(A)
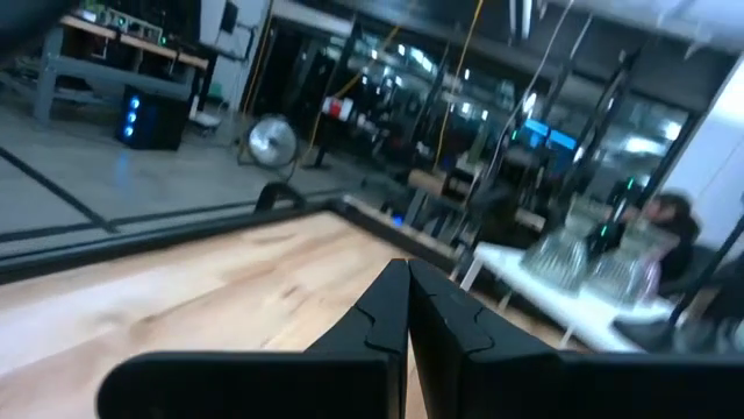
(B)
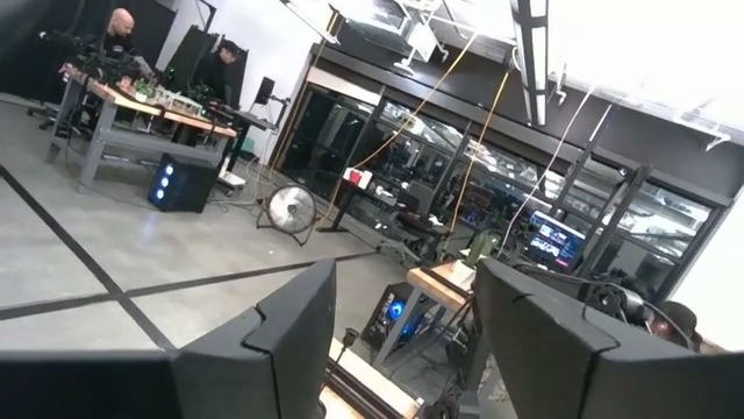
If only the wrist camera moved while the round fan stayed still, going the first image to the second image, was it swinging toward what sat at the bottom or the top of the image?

the top

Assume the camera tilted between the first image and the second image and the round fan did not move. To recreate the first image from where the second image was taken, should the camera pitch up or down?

down

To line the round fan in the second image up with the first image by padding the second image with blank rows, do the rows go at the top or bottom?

bottom

